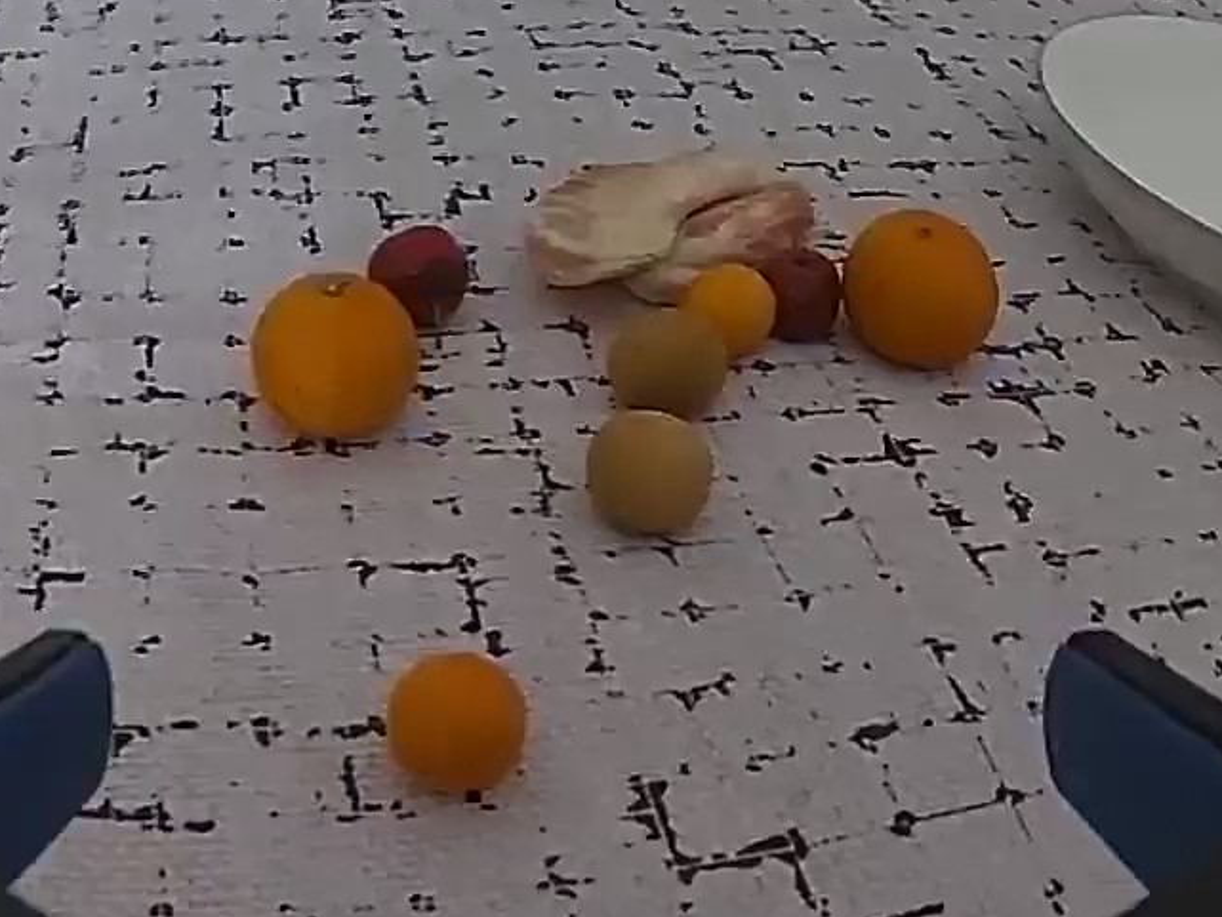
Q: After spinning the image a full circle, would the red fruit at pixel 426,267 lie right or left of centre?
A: left
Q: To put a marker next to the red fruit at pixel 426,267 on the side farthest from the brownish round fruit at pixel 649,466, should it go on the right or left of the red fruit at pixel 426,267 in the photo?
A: left
